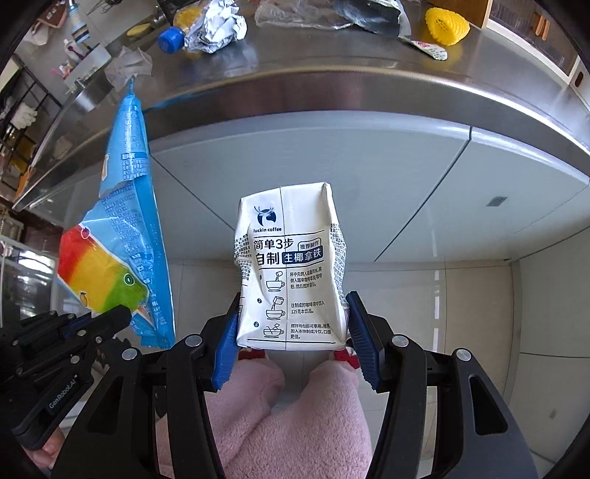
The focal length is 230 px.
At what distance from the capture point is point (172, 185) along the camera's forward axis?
0.991 feet

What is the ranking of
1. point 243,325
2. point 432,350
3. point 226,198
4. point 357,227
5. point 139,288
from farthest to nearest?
point 432,350, point 357,227, point 226,198, point 139,288, point 243,325

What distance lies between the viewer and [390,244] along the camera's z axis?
0.556 metres

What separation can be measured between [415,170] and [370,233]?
0.831 feet

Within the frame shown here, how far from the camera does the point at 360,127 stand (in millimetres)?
182

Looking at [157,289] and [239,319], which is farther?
[157,289]

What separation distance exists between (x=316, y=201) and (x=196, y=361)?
0.293 feet

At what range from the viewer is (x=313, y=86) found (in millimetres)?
124

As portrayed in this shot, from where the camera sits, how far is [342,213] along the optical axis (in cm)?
38.4

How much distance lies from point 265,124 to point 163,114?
0.301 ft

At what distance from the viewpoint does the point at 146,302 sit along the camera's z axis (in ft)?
0.438

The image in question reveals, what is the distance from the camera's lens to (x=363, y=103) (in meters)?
0.133

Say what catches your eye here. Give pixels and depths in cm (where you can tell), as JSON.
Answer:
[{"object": "blue bottle cap", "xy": [171, 38]}, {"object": "clear plastic bag", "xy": [291, 14]}, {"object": "dented white paper coffee carton", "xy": [291, 268], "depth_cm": 10.4}, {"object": "yellow foam fruit net", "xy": [446, 26]}]

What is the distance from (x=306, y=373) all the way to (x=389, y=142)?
0.831 meters

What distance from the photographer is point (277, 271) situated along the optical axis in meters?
0.105

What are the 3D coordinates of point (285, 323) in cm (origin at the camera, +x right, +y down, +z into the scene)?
(-0.4, 3.6, 9.5)

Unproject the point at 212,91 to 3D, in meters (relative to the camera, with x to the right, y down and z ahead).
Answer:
(-0.058, -0.107, 0.127)
